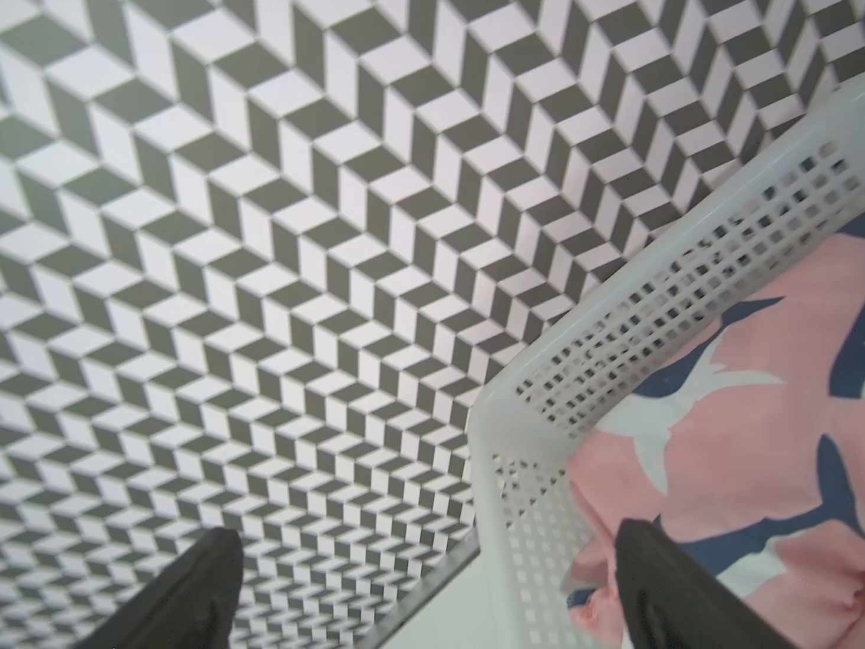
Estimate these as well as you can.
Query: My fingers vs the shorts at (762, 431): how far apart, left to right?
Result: Right 18.5 centimetres.
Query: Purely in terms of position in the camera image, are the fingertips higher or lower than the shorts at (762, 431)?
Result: Lower.
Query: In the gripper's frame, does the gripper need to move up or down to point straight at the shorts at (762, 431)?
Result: Down.
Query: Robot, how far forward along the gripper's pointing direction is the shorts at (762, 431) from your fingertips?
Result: 8.8 centimetres.
